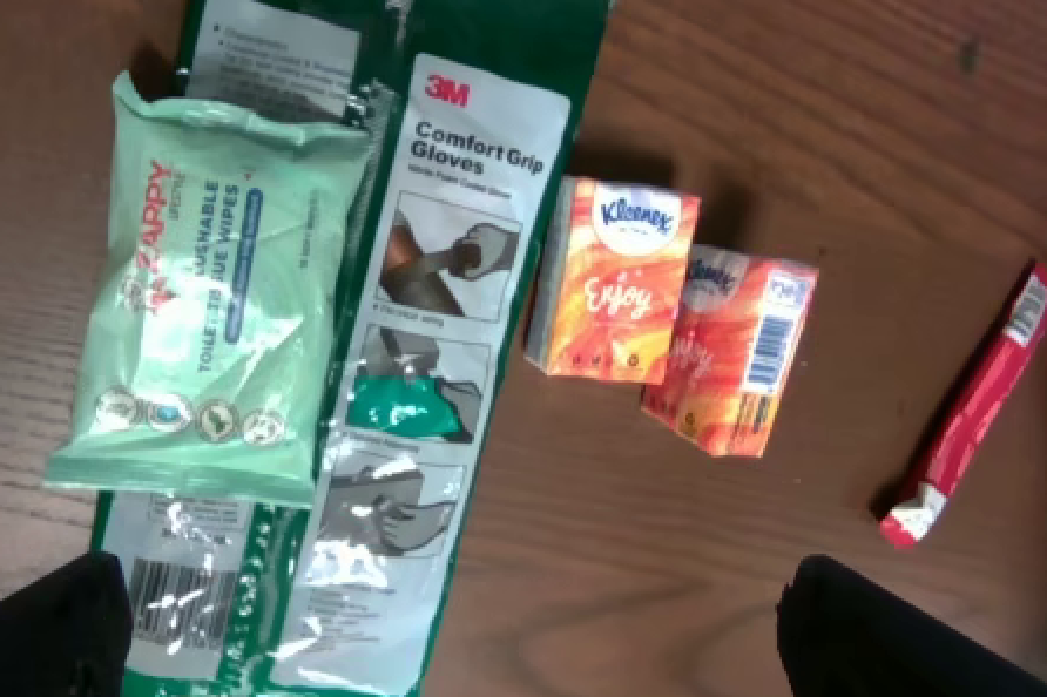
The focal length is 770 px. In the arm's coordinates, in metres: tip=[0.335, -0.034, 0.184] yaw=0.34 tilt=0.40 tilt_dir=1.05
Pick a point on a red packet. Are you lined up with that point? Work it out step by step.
Red packet: pixel (1024, 320)
Spot straight below the gripper: (296, 338)
Offset right in the picture ≈ 0.354 m
Offset up in the picture ≈ -0.014 m, ignoring height (the point only appears above the landing spot because of the viewpoint)
Picture right, in the arm's axes = (cos(yaw), sin(yaw)) = (cos(0.34), sin(0.34)) = (0.943, 0.333)
Picture up, in the arm's axes = (-sin(yaw), cos(yaw)) = (-0.333, 0.943)
Move = offset right × picture right + offset up × picture up = 0.354 × (0.943, 0.333) + (-0.014) × (-0.333, 0.943) = (0.338, 0.105) m
New position = tip + move = (0.335, -0.034) + (0.338, 0.105) = (0.673, 0.071) m
Distance to move = √(0.338² + 0.105²) = 0.354 m
Lined up (within 0.02 m)? 0.354 ≥ 0.02, so no
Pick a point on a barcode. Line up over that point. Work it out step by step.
Barcode: pixel (179, 594)
Spot straight below the gripper: (296, 338)
Offset right in the picture ≈ -0.042 m
Offset up in the picture ≈ -0.097 m
Picture right, in the arm's axes = (cos(yaw), sin(yaw)) = (cos(0.34), sin(0.34)) = (0.943, 0.333)
Picture up, in the arm's axes = (-sin(yaw), cos(yaw)) = (-0.333, 0.943)
Move = offset right × picture right + offset up × picture up = -0.042 × (0.943, 0.333) + (-0.097) × (-0.333, 0.943) = (-0.007, -0.105) m
New position = tip + move = (0.335, -0.034) + (-0.007, -0.105) = (0.328, -0.139) m
Distance to move = √((-0.007)² + (-0.105)²) = 0.105 m
Lined up before moving (within 0.02 m)? 0.105 ≥ 0.02, so no
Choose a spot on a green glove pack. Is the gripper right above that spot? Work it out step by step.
Green glove pack: pixel (388, 24)
Spot straight below the gripper: (296, 338)
Offset right in the picture ≈ 0.036 m
Offset up in the picture ≈ 0.102 m
Picture right, in the arm's axes = (cos(yaw), sin(yaw)) = (cos(0.34), sin(0.34)) = (0.943, 0.333)
Picture up, in the arm's axes = (-sin(yaw), cos(yaw)) = (-0.333, 0.943)
Move = offset right × picture right + offset up × picture up = 0.036 × (0.943, 0.333) + 0.102 × (-0.333, 0.943) = (0.000, 0.108) m
New position = tip + move = (0.335, -0.034) + (0.000, 0.108) = (0.335, 0.074) m
Distance to move = √(0.000² + 0.108²) = 0.108 m
Lined up (within 0.02 m)? 0.108 ≥ 0.02, so no
